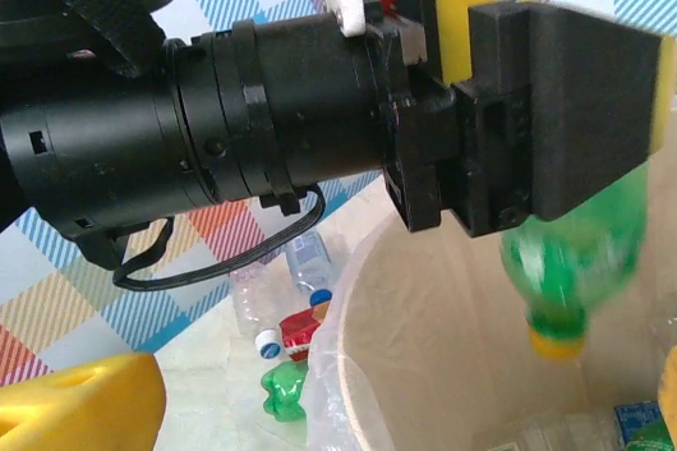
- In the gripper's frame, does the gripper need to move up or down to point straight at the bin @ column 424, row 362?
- down
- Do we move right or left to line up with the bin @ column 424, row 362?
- right
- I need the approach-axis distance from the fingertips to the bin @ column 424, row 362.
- 16.4 centimetres
